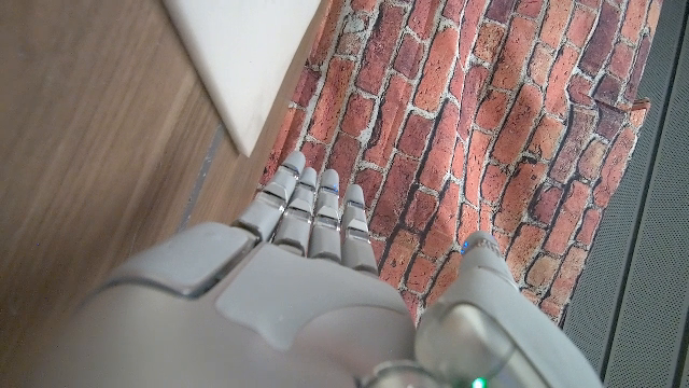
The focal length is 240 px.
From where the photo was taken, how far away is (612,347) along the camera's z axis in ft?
3.306

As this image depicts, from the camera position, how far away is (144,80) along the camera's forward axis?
141 mm

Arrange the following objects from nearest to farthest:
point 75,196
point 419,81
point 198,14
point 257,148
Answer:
1. point 75,196
2. point 198,14
3. point 257,148
4. point 419,81

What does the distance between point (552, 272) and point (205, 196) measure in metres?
0.818

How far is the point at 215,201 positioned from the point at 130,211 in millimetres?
138

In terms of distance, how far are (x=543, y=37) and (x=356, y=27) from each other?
466 mm

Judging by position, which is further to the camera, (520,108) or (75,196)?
(520,108)

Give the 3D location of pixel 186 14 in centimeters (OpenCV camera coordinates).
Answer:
(-9.9, -10.6, 14.6)

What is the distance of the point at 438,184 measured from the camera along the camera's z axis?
546 millimetres

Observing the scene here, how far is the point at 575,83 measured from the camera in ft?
1.996

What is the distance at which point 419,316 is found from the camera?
2.060 ft

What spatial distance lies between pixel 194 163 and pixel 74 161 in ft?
0.355

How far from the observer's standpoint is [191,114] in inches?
7.70

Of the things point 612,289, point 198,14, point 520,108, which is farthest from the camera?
point 612,289

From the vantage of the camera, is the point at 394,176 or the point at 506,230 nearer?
the point at 394,176

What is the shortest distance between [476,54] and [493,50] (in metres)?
0.041

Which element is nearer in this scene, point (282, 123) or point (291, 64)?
point (291, 64)

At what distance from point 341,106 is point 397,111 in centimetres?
12.7

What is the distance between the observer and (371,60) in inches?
21.05

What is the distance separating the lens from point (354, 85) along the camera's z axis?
539 mm

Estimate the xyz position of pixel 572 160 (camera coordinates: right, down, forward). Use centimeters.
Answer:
(55.0, -9.7, 58.9)

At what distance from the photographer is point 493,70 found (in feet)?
1.963

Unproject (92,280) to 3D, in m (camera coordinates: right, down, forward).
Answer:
(-0.167, 0.047, 0.156)
